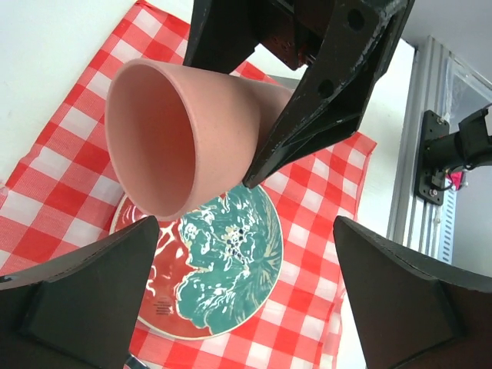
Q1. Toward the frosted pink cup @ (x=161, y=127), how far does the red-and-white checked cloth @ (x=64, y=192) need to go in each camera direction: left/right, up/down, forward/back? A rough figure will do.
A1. right: 14 cm / up: 4 cm / back: 13 cm

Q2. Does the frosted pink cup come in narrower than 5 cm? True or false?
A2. false

